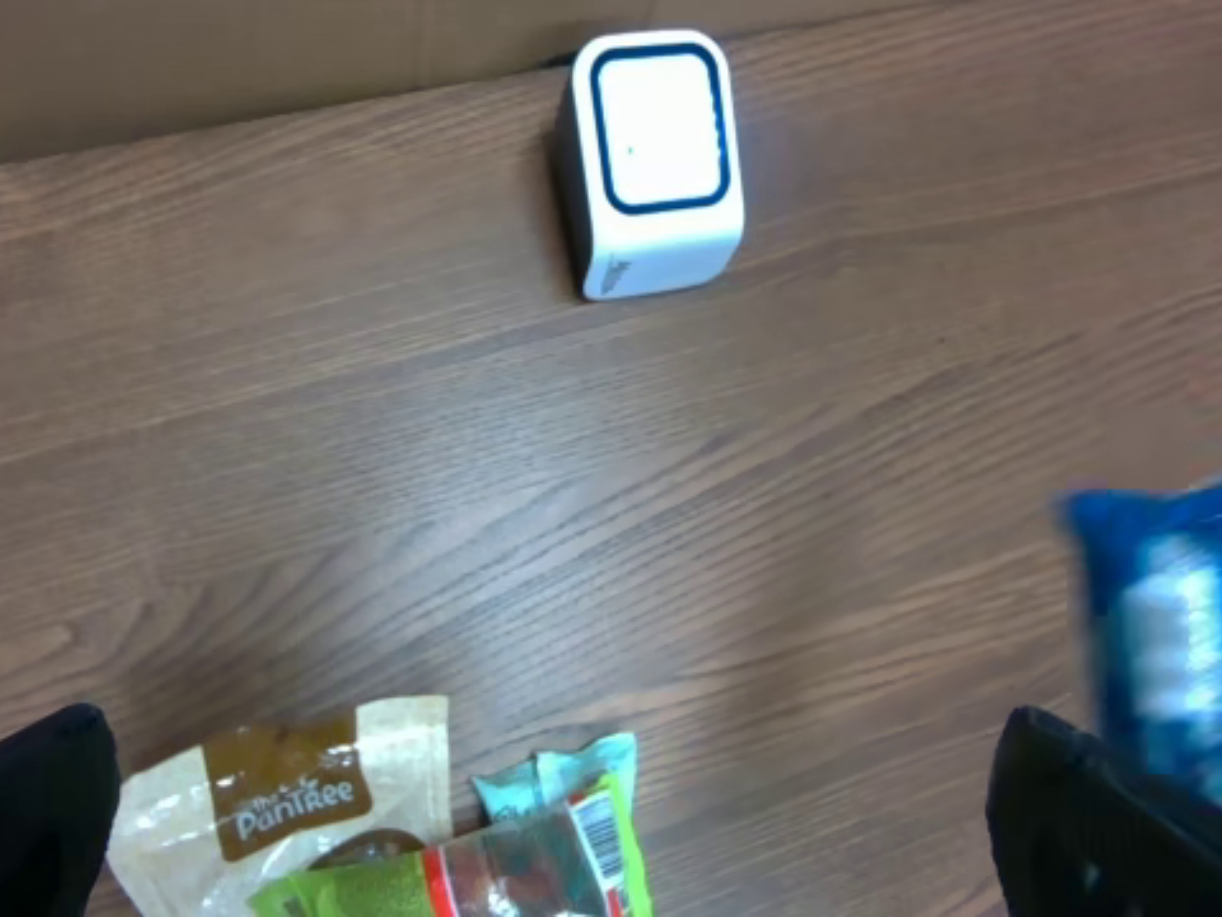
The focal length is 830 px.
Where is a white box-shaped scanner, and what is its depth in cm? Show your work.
Location: (647, 161)
Edge pixels: (558, 173), (735, 152)
Span in pixels = √((735 − 558)² + (173 − 152)²) = 178 px
Real span ≈ 9.8 cm
Depth = focal length × real span / span in pixels = 830 × 9.8 / 178 = 45.7 cm
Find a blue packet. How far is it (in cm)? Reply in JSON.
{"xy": [1185, 551], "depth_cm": 23.6}
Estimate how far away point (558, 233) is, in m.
0.503
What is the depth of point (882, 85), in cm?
56.9
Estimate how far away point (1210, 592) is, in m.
0.234
